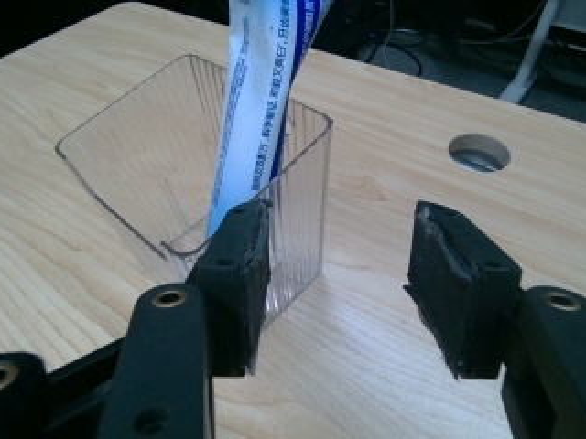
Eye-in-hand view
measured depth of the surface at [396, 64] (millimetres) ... 1622
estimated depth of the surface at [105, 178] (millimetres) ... 221
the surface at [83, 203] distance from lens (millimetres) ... 322
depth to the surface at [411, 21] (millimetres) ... 1811
